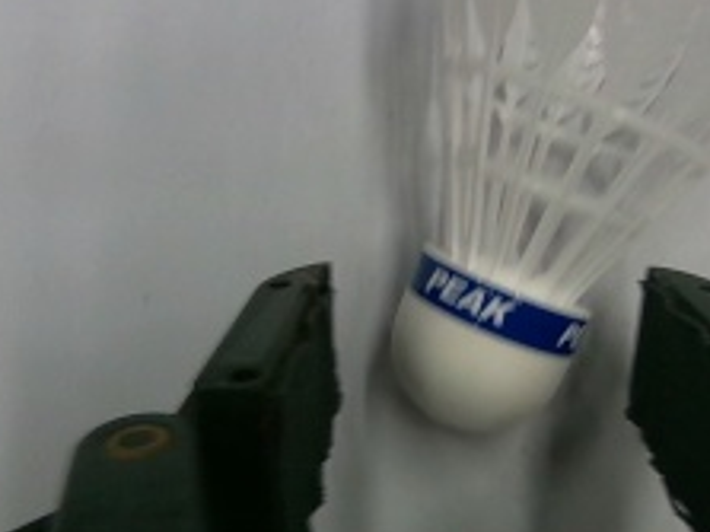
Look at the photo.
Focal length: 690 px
sensor-to-spot at pixel 482,393 distance: 91 mm
sensor-to-spot at pixel 370,469 distance: 112 mm
sensor-to-spot at pixel 663,71 distance: 81 mm
sensor-to-spot at pixel 109,192 distance: 127 mm
sensor-to-spot at pixel 466,176 distance: 83 mm
sensor-to-spot at pixel 160,183 distance: 126 mm
the spot at pixel 670,374 distance from viewpoint: 82 mm
